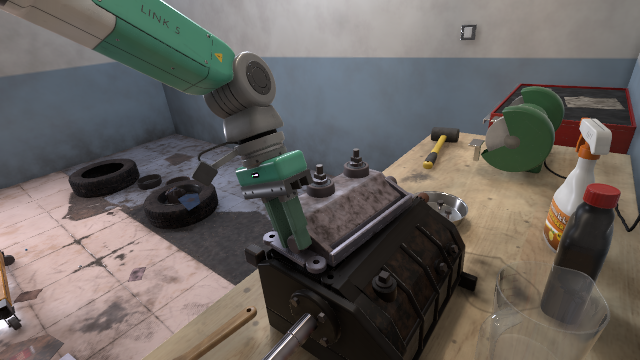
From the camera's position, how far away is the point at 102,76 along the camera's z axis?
394.7 centimetres

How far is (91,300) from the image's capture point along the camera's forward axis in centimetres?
188.8

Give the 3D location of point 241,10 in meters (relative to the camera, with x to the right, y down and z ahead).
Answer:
(-0.745, -1.609, 3.040)

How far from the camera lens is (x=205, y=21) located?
134.71 inches

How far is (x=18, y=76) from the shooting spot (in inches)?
132.36

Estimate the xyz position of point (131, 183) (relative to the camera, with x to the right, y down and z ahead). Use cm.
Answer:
(-191.3, 3.6, 325.1)

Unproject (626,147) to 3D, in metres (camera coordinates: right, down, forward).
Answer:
(1.088, -0.115, 1.136)

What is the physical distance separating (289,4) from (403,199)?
262.3cm

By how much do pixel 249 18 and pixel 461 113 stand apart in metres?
2.12

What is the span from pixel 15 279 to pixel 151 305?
3.583 ft

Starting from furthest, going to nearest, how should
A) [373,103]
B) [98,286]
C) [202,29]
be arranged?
[373,103] → [98,286] → [202,29]

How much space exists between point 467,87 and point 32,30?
14.090 ft

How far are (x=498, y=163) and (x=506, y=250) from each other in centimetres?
35.7

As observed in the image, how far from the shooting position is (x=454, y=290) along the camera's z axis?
0.57 metres

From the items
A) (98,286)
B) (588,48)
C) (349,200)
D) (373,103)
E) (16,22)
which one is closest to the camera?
(349,200)

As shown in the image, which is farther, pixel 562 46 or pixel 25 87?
pixel 25 87

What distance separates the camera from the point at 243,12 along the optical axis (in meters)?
3.03

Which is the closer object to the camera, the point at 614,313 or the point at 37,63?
the point at 614,313

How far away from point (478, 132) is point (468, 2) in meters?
0.80

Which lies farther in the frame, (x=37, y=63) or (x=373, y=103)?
(x=37, y=63)

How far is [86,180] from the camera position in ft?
9.91

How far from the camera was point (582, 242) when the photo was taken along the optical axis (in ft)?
1.53

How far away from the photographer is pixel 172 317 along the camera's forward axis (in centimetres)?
173.2
